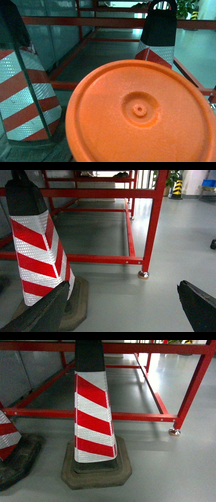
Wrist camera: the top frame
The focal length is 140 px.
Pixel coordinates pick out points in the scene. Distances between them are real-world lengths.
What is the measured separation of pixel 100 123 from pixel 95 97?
2.5 centimetres

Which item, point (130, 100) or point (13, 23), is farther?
point (13, 23)

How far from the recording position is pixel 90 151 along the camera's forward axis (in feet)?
0.34

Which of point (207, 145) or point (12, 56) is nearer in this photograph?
point (207, 145)

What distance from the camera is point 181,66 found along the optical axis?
4.065 feet

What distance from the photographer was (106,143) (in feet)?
0.36

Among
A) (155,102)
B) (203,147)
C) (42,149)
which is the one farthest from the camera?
(42,149)

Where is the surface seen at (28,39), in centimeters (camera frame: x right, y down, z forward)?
(-30.4, -16.6, 50.2)

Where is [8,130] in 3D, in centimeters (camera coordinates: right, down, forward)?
(-43.5, 19.9, 57.9)

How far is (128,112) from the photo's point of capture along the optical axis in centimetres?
12.5

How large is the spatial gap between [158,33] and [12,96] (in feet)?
1.89

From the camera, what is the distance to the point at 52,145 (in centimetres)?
63.1

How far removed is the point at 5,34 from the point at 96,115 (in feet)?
1.55

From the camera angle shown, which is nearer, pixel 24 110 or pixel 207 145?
pixel 207 145

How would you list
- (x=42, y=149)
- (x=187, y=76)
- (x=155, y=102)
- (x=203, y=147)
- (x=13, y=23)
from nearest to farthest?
(x=203, y=147) < (x=155, y=102) < (x=13, y=23) < (x=42, y=149) < (x=187, y=76)

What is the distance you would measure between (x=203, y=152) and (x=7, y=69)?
565 mm

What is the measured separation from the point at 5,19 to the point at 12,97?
274 mm

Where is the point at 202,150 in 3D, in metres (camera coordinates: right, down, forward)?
(0.072, 0.051, 0.105)

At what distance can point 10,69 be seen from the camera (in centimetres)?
46.3

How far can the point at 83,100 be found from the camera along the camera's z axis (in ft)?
0.42

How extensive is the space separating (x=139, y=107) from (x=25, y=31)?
538mm

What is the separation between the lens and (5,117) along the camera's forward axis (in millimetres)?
551

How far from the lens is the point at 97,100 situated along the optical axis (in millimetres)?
129
